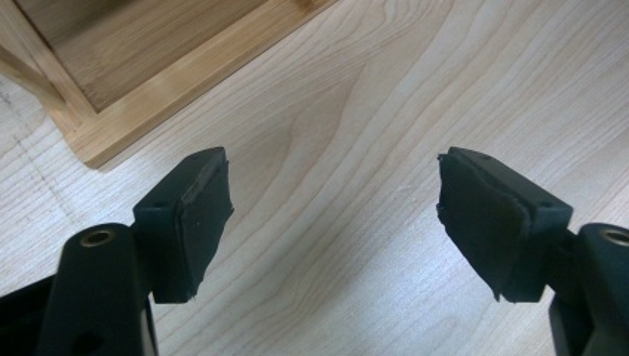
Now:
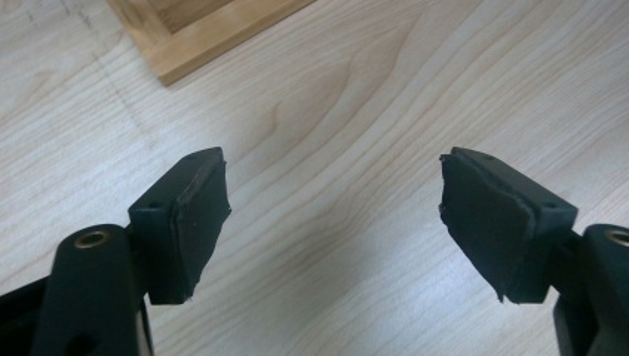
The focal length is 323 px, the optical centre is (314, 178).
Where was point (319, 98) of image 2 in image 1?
[261, 168]
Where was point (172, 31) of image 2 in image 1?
[98, 110]
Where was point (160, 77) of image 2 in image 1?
[87, 162]
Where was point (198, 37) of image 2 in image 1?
[125, 114]
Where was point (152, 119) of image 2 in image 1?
[82, 206]
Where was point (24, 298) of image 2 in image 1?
on the gripper
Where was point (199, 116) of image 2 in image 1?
[133, 199]
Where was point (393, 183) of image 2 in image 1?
[342, 256]
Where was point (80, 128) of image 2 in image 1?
[3, 223]
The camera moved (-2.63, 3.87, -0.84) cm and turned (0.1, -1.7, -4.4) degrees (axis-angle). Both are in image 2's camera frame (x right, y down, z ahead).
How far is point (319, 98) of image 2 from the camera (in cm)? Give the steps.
In image 1: (261, 168)
Lens distortion: small
Corrected for the turn = (261, 168) rotated by (-0.1, 1.7, 4.4) degrees = (272, 165)
Parallax in y = 165 - 98 = 67 px
Pixels from centre = 165 - 178 = -13 px
Depth = (focal length * move down - pixels from centre * move ahead) / parallax = (323 * 3.87 - (-13) * (-0.84)) / 67 = (1250.01 - 10.92) / 67 = 1239.09 / 67 = 18.5 cm
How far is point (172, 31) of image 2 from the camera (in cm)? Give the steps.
In image 1: (98, 110)
Lens distortion: small
Corrected for the turn = (98, 110) rotated by (-0.1, 1.7, 4.4) degrees = (117, 96)
Parallax in y = 96 - 31 = 65 px
Pixels from centre = 96 - 178 = -82 px
Depth = (focal length * move down - pixels from centre * move ahead) / parallax = (323 * 3.87 - (-82) * (-0.84)) / 65 = (1250.01 - 68.88) / 65 = 1181.13 / 65 = 18.2 cm
